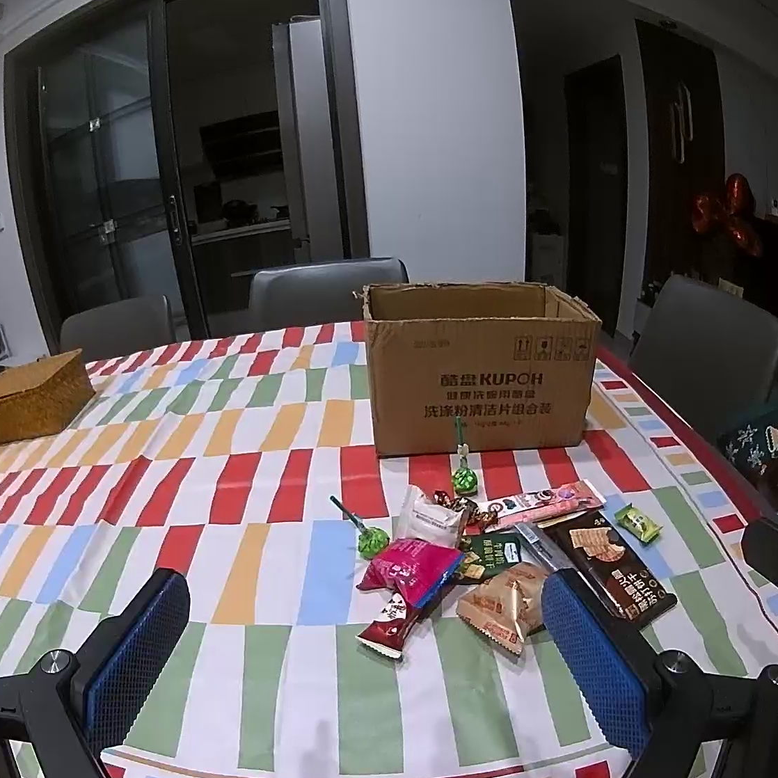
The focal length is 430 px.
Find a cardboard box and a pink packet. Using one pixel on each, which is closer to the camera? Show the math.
Cardboard box: pixel (503, 355), depth ≈ 37.5 cm
Pink packet: pixel (414, 568), depth ≈ 28.8 cm
Comparison: 28.8 < 37.5
Answer: pink packet
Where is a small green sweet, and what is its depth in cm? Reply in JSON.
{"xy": [371, 541], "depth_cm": 33.0}
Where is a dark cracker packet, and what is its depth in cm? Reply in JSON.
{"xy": [627, 587], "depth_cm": 26.6}
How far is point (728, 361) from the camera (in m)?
0.620
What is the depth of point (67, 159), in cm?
119.8
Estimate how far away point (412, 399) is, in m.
0.406
